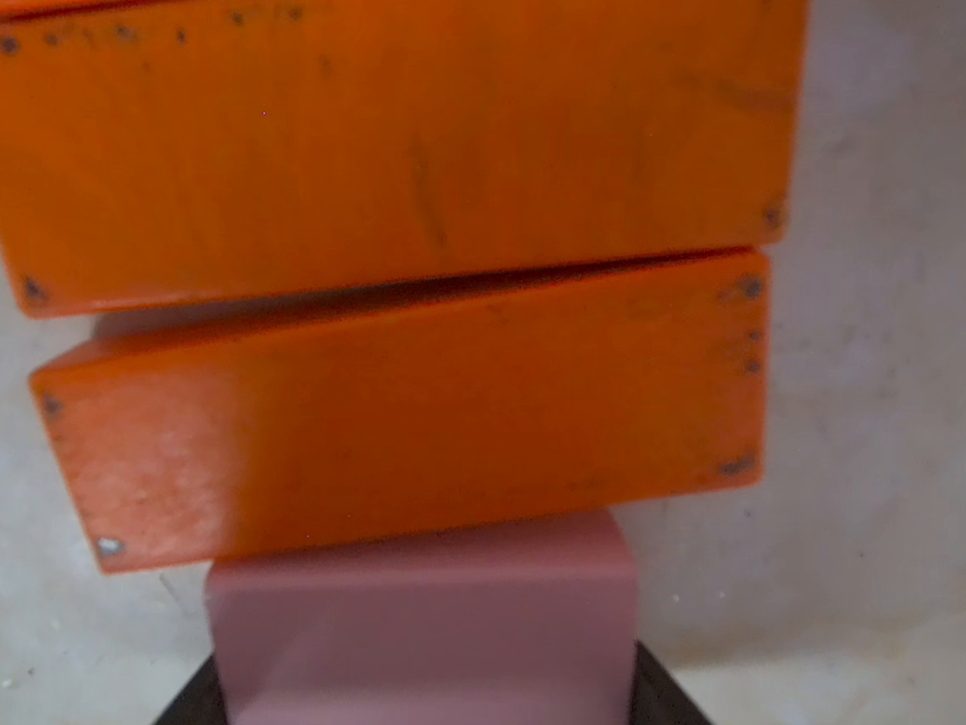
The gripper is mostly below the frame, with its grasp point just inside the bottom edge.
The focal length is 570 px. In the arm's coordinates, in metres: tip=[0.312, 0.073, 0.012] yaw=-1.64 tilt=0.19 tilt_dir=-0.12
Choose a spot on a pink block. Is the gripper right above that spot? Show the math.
Pink block: pixel (422, 602)
Where the gripper would land: (410, 692)
Error right in the picture ≈ 0.000 m
Error up in the picture ≈ 0.026 m
Picture right, in the arm's axes = (cos(yaw), sin(yaw)) = (cos(-1.64), sin(-1.64)) = (-0.069, -0.998)
Picture up, in the arm's axes = (-sin(yaw), cos(yaw)) = (0.998, -0.069)
Move = error right · picture right + error up · picture up = 0.000 · (-0.069, -0.998) + 0.026 · (0.998, -0.069) = (0.026, -0.002) m
Goal = tip + move = (0.312, 0.073) + (0.026, -0.002) = (0.338, 0.071) m
Length of the move = √(0.026² + (-0.002)²) = 0.026 m
Lined up (within 0.02 m)? 0.026 ≥ 0.02, so no
